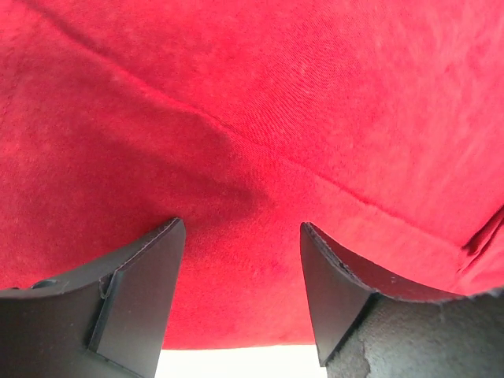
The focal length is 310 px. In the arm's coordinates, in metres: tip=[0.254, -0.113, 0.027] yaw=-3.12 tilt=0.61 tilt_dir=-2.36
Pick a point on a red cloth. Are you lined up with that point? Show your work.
Red cloth: at (247, 118)
Spot straight below the gripper: (232, 218)
Gap right in the picture ≈ 0.009 m
Gap up in the picture ≈ 0.051 m
Picture right, in the arm's axes = (cos(yaw), sin(yaw)) = (cos(-3.12), sin(-3.12)) = (-1.000, -0.022)
Picture up, in the arm's axes = (-sin(yaw), cos(yaw)) = (0.022, -1.000)
Move = gap right × picture right + gap up × picture up = 0.009 × (-1.000, -0.022) + 0.051 × (0.022, -1.000) = (-0.008, -0.051) m
New position = tip + move = (0.254, -0.113) + (-0.008, -0.051) = (0.246, -0.164) m
Distance to move = √((-0.008)² + (-0.051)²) = 0.052 m
Lined up (within 0.02 m)? 0.052 ≥ 0.02, so no
